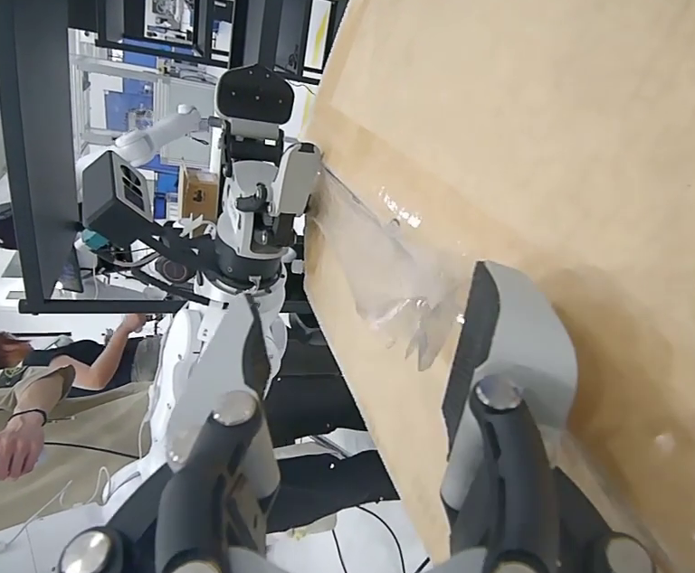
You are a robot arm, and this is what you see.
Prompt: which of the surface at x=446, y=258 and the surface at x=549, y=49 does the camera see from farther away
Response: surface at x=446, y=258

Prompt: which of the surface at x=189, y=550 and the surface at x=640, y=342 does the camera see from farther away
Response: surface at x=640, y=342

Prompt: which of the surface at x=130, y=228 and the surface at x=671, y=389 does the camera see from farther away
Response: surface at x=130, y=228

